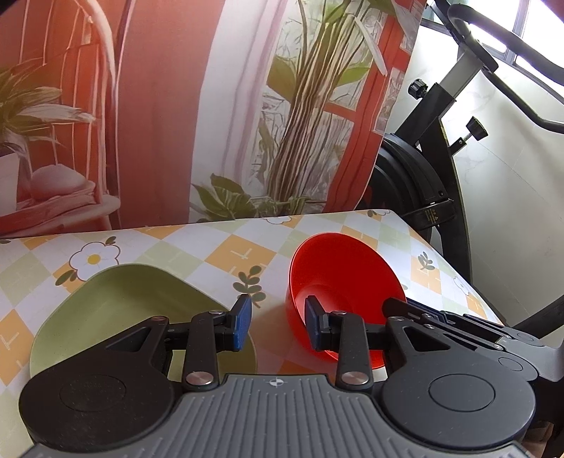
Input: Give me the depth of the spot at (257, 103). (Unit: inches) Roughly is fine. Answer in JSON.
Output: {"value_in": 13}
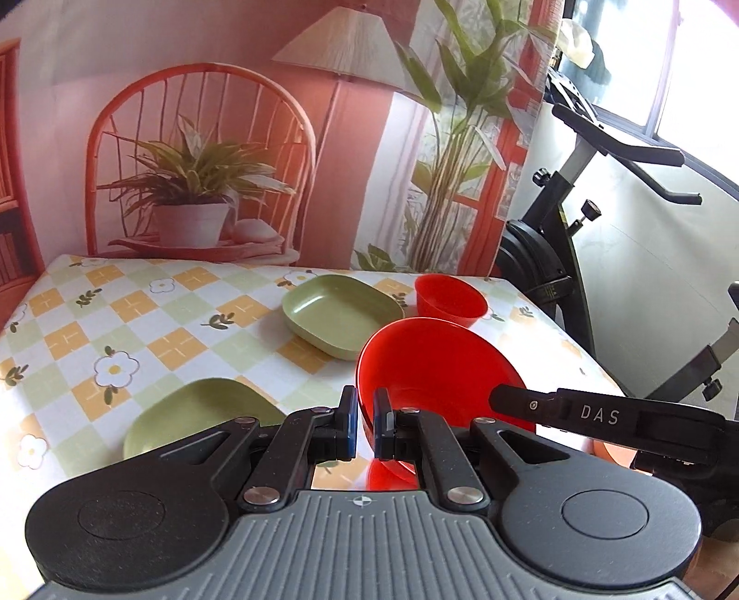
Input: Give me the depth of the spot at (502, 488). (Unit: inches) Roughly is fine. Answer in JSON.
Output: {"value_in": 3}
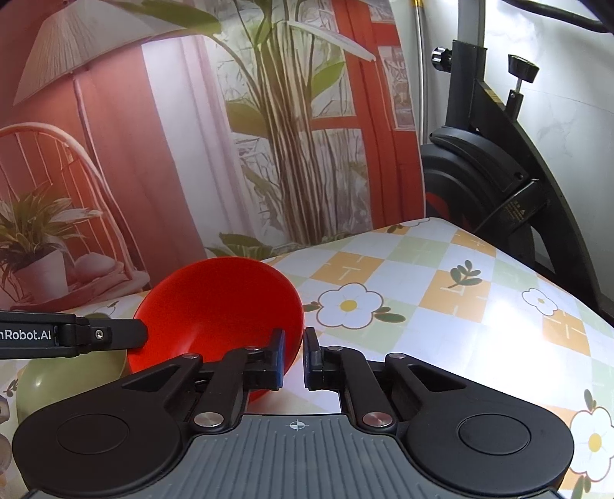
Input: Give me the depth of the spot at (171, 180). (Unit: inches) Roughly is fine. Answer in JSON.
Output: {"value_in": 15}
